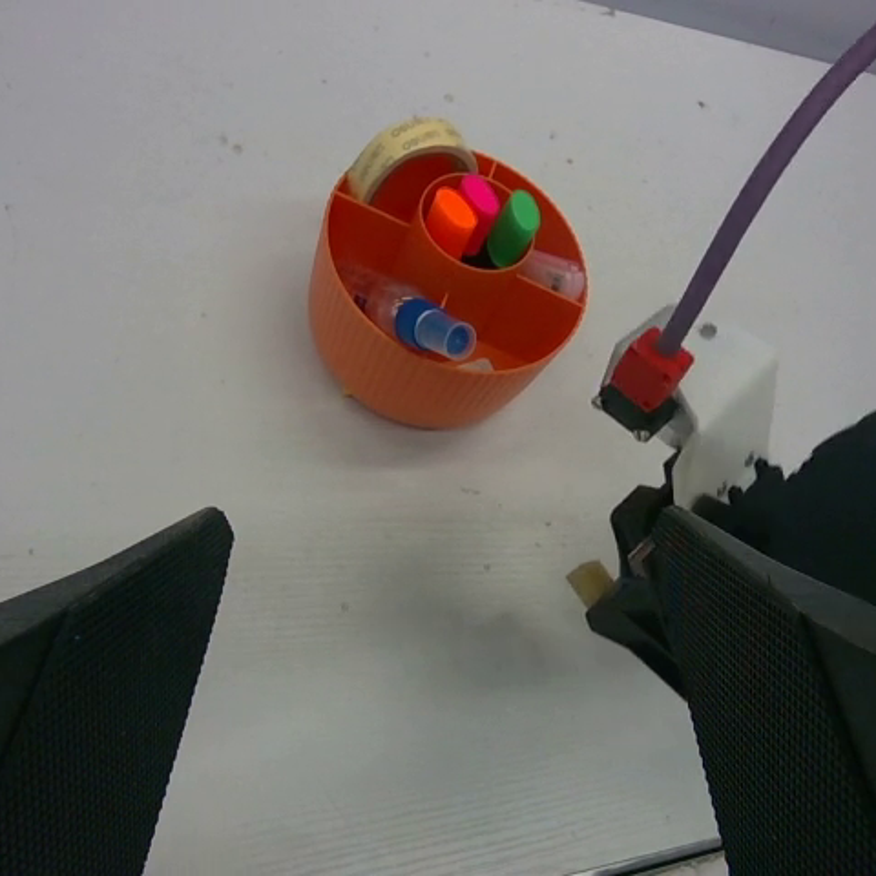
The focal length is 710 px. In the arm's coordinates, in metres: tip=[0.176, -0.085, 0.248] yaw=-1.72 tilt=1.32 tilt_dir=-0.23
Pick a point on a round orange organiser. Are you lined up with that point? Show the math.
Round orange organiser: pixel (375, 232)
Where the gripper would land, going straight down: (303, 699)
Offset right in the picture ≈ 0.003 m
Offset up in the picture ≈ 0.224 m
Picture right, in the arm's axes = (cos(yaw), sin(yaw)) = (cos(-1.72), sin(-1.72)) = (-0.149, -0.989)
Picture up, in the arm's axes = (-sin(yaw), cos(yaw)) = (0.989, -0.149)
Move = offset right * picture right + offset up * picture up = 0.003 * (-0.149, -0.989) + 0.224 * (0.989, -0.149) = (0.221, -0.036) m
New position = tip + move = (0.176, -0.085) + (0.221, -0.036) = (0.397, -0.121) m
Length of the move = sqrt(0.221^2 + (-0.036)^2) = 0.224 m
Lined up (within 0.02 m)? 0.224 >= 0.02, so no
